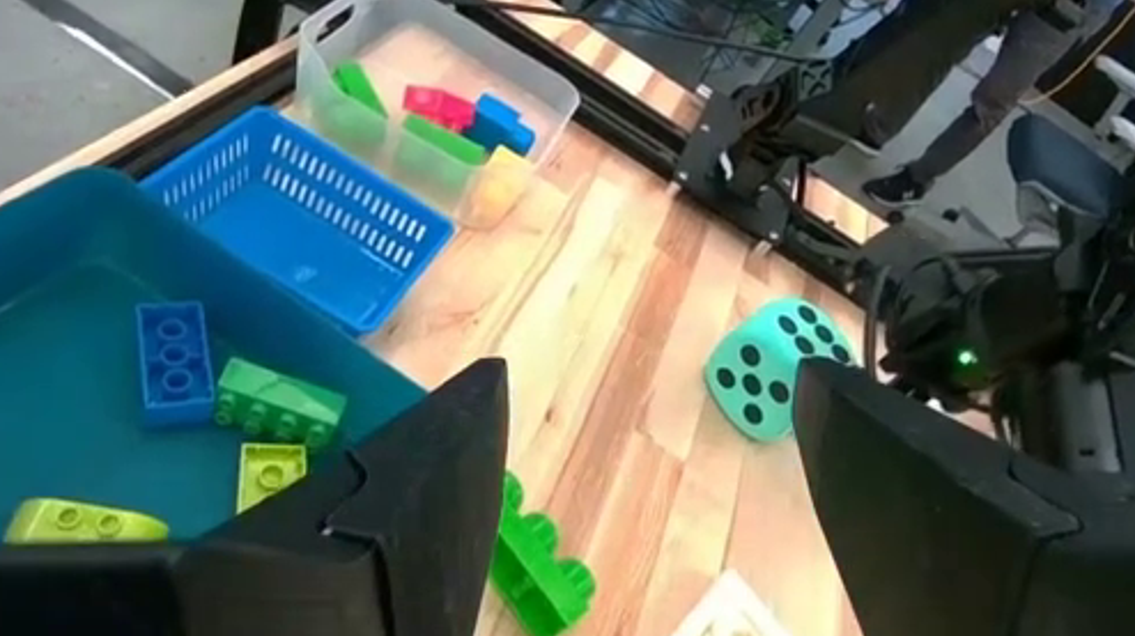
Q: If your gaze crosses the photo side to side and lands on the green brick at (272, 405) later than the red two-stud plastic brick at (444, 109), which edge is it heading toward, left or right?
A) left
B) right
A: A
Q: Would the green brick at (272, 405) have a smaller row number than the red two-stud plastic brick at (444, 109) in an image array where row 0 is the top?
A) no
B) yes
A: A
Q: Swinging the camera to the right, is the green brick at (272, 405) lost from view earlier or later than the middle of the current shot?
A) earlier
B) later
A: A
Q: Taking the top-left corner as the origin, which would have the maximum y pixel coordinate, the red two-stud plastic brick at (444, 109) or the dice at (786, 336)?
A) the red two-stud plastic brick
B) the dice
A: B
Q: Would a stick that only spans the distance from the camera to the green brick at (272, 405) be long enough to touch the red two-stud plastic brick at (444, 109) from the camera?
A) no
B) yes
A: A
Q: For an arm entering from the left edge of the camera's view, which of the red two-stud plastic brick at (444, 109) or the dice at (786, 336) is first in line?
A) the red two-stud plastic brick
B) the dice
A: A
